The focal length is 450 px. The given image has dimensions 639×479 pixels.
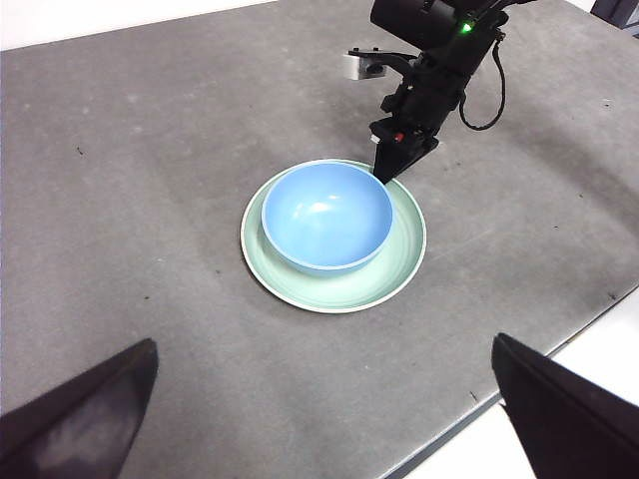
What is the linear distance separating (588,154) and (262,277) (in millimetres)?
524

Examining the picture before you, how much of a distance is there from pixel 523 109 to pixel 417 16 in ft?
1.32

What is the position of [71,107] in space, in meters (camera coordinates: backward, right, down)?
(-0.621, -0.349, -0.181)

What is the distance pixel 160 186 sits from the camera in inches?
21.55

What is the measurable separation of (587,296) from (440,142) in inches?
11.12

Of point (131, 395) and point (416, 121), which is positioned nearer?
point (131, 395)

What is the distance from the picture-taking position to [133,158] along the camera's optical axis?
0.57 metres

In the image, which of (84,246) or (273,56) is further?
(273,56)

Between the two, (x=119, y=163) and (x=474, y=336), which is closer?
(x=474, y=336)

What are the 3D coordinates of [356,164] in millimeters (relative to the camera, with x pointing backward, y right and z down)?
(-595, 39, -100)

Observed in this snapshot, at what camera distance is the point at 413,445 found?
38.6 cm

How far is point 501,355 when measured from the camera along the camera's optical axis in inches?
4.54

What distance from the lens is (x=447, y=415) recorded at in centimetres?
40.5

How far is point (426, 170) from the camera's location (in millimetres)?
612

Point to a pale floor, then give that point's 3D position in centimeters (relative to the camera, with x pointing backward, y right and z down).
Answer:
(600, 350), at (-46.1, 27.7, 11.2)

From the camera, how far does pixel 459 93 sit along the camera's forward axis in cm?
46.8

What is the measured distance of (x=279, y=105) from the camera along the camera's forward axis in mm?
673

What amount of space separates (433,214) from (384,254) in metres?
0.10
